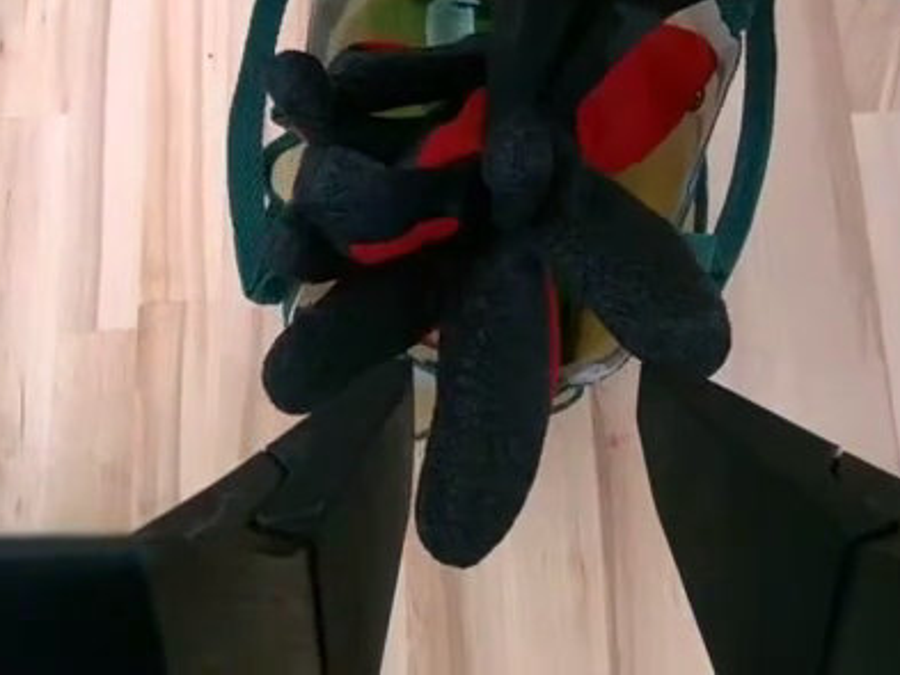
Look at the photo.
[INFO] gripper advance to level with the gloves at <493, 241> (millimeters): 81
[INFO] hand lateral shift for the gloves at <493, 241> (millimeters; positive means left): +3
